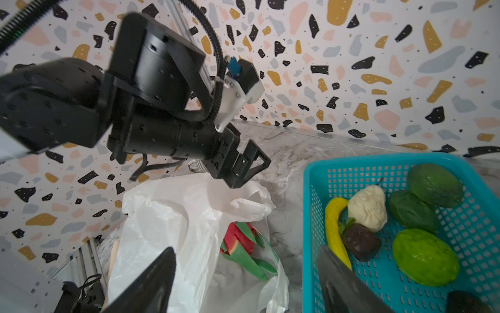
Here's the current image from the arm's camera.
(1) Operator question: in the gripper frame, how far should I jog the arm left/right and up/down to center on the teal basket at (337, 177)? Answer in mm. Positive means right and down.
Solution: [211, 133]
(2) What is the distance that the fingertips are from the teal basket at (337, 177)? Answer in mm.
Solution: 365
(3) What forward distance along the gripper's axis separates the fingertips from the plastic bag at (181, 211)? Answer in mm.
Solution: 188
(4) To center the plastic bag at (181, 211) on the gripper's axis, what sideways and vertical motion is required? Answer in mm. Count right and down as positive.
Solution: [-118, 148]
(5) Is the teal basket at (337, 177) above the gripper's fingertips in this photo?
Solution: yes
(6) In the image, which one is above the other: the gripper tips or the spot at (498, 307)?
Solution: the gripper tips
